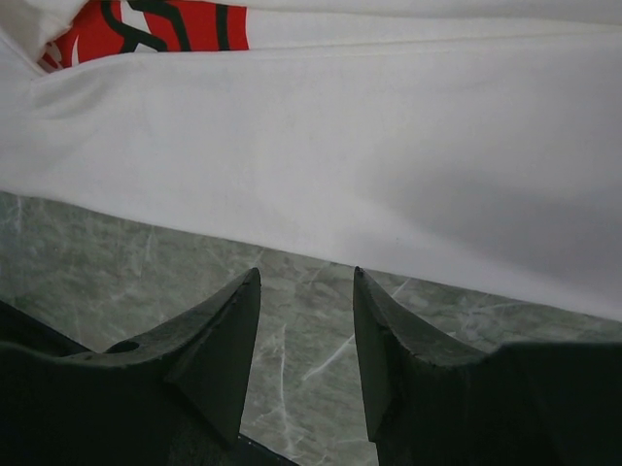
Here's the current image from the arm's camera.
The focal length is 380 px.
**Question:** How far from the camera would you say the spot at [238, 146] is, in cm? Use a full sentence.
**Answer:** The camera sees the spot at [238, 146] at a depth of 21.0 cm.

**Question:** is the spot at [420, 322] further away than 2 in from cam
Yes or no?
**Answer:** yes

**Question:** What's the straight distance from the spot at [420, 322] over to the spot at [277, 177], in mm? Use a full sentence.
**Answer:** The distance of the spot at [420, 322] from the spot at [277, 177] is about 137 mm.

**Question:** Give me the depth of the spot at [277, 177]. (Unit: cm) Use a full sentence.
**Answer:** From the lens, the spot at [277, 177] is about 21.1 cm away.

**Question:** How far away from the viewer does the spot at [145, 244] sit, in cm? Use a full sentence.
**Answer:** Looking through the camera, the spot at [145, 244] is about 28.3 cm away.

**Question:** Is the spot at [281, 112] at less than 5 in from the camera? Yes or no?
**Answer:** no

